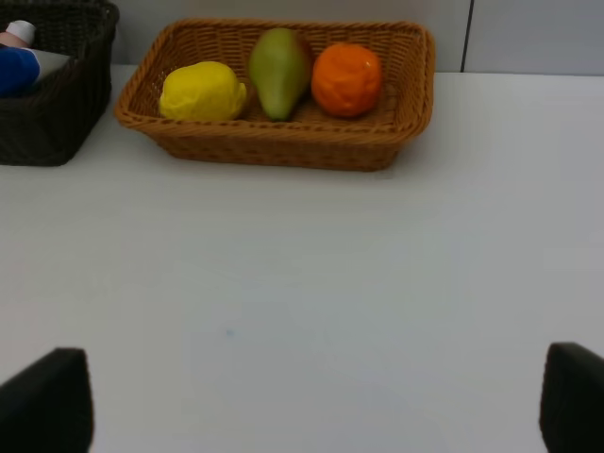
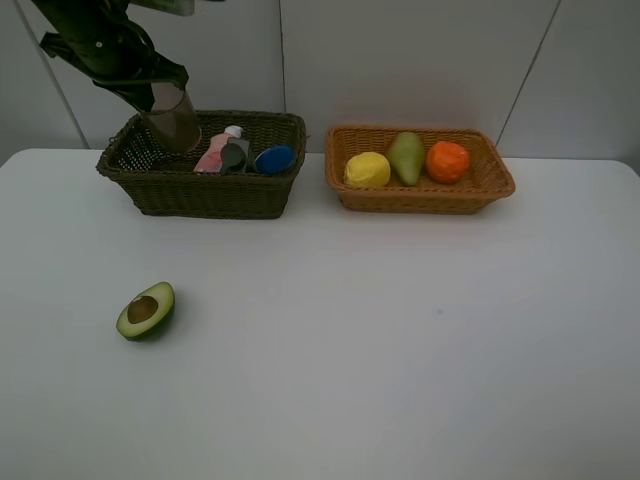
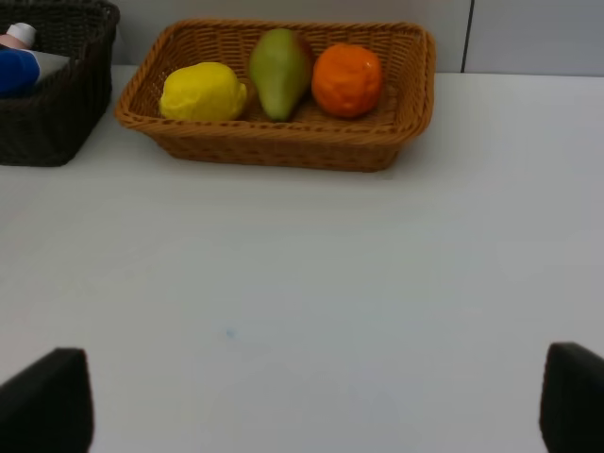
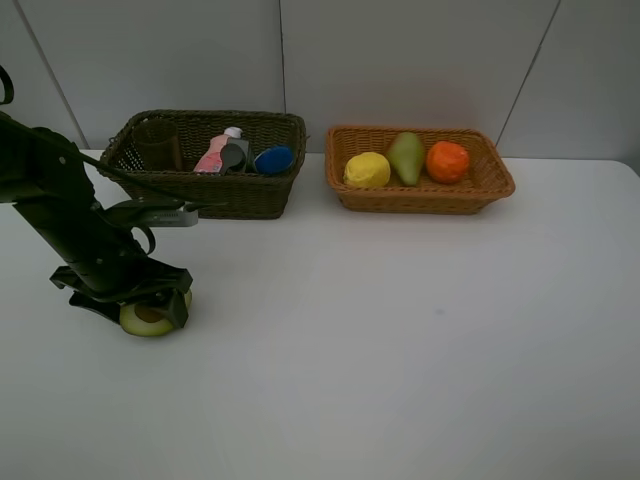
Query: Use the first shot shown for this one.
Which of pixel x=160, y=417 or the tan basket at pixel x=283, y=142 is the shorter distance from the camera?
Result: Pixel x=160, y=417
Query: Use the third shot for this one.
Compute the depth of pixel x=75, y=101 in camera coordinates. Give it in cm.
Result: 57.0cm
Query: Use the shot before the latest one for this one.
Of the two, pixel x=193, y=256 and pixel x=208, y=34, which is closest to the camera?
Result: Pixel x=193, y=256
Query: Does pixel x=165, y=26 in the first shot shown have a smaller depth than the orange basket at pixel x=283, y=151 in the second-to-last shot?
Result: No
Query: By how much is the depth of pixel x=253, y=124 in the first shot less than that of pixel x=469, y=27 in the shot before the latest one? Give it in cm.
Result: 9.8cm
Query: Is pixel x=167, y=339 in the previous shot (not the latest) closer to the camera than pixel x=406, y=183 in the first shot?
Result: Yes
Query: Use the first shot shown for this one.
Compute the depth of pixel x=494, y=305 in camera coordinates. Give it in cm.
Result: 44.4cm
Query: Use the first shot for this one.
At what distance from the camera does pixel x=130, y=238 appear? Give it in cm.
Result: 52.6cm
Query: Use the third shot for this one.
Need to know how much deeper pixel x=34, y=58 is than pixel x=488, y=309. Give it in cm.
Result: 8.5cm
